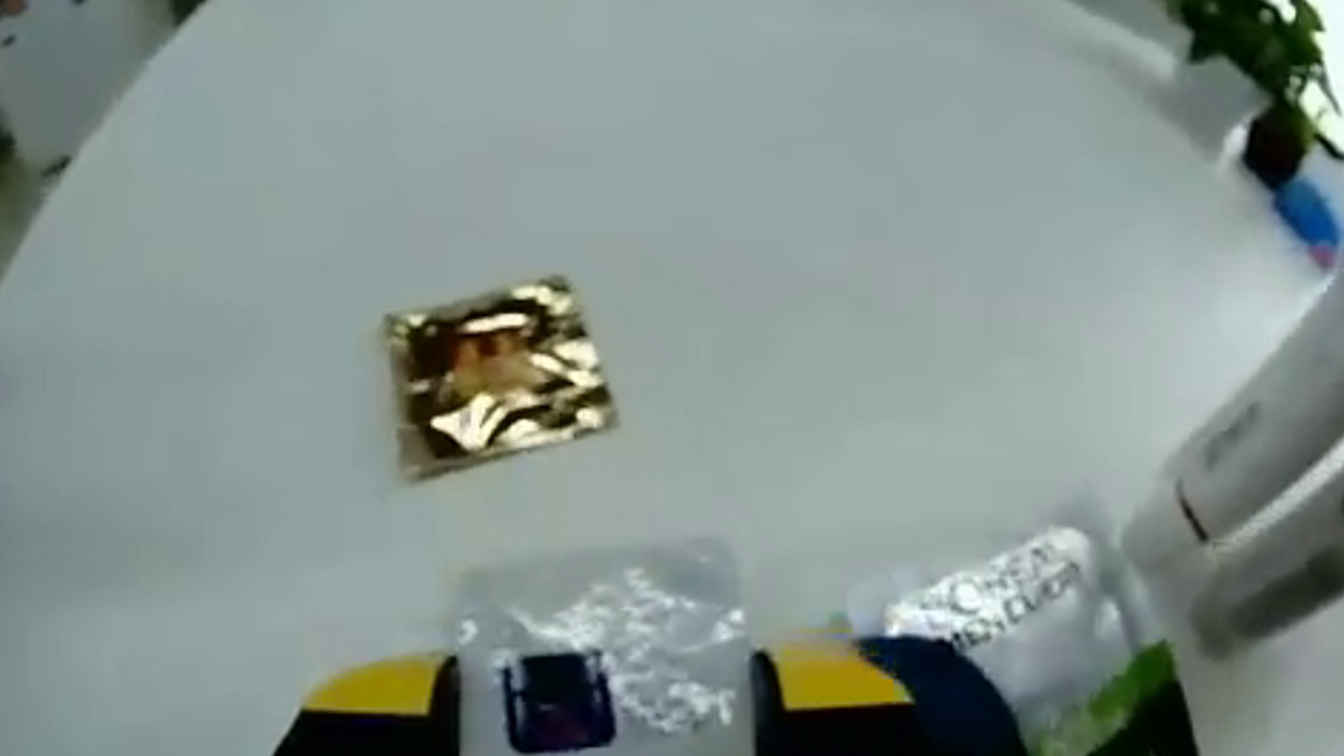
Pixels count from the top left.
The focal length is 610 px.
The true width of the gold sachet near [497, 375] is 64 millimeters.
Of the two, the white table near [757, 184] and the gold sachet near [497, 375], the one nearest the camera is the gold sachet.
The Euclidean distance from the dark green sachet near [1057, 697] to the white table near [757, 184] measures 224 millimeters.
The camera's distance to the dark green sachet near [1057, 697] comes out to 117 millimeters.
